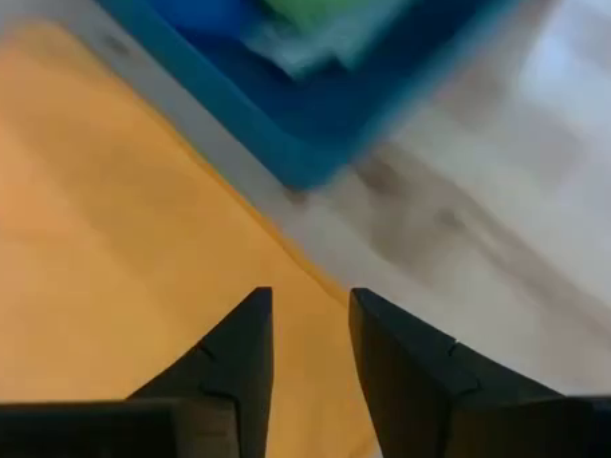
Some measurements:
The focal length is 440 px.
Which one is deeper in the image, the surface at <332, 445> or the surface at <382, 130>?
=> the surface at <382, 130>
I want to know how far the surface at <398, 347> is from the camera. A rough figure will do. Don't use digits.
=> eight centimetres
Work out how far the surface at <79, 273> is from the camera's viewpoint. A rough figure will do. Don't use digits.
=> twenty-one centimetres
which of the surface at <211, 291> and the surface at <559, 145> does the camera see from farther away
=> the surface at <559, 145>
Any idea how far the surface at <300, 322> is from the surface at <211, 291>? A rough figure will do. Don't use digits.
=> five centimetres
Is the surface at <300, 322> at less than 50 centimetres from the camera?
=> yes
